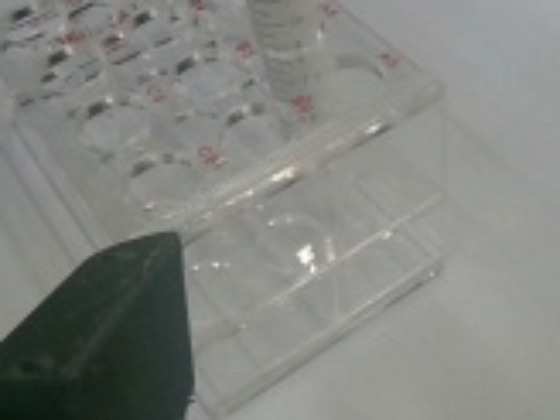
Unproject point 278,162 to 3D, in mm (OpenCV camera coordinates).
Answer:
(0, -10, 156)

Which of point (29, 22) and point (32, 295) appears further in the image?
point (32, 295)

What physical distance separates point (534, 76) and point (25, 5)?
0.546 ft

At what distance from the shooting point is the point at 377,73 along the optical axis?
17.1cm

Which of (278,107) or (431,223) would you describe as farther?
(431,223)

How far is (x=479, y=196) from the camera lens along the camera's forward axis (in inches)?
9.22

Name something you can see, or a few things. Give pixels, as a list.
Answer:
- clear plastic rack (291, 220)

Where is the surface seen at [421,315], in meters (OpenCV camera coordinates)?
(0.041, 0.031, 0.210)

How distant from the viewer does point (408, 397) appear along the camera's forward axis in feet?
0.64

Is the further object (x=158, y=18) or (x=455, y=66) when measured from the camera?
(x=455, y=66)

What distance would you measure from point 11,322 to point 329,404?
0.10m

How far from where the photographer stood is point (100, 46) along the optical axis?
0.649 ft

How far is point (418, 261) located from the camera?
222mm

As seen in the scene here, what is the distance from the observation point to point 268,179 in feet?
0.51

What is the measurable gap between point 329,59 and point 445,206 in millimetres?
77

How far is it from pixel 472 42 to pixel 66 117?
0.16 metres

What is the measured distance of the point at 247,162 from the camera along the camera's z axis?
160mm

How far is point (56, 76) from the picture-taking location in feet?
0.64
